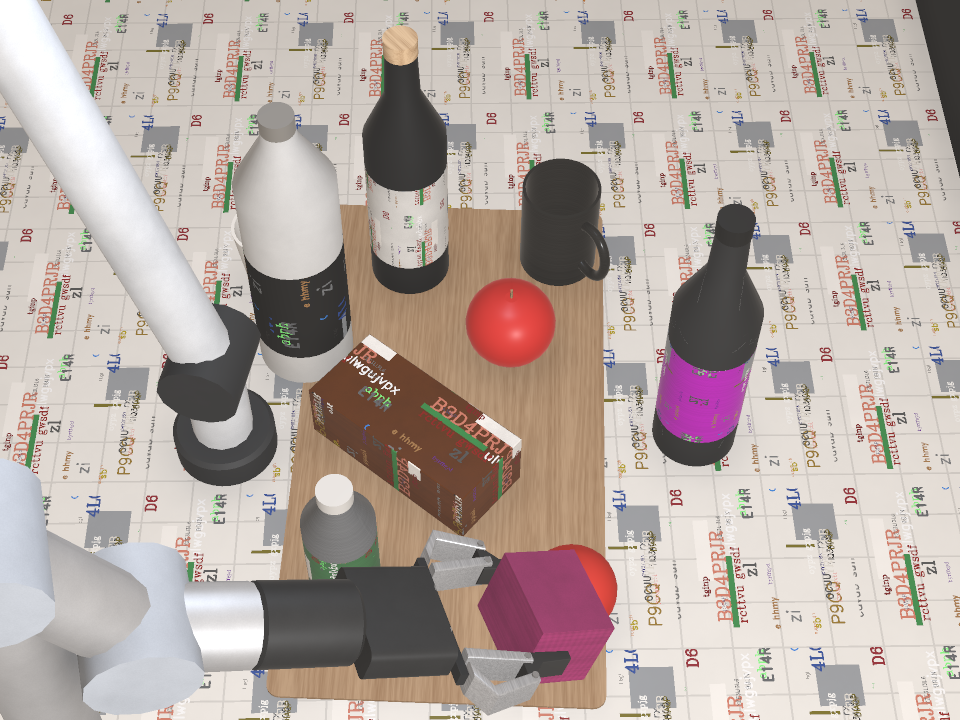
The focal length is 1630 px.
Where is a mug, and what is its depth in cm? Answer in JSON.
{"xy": [562, 237], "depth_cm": 154.1}
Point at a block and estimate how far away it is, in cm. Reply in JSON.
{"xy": [546, 609], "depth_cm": 105.2}
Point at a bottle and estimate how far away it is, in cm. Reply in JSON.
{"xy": [338, 529], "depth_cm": 129.2}
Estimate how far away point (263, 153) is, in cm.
132.1
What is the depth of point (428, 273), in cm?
157.6
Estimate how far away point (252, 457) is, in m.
1.448
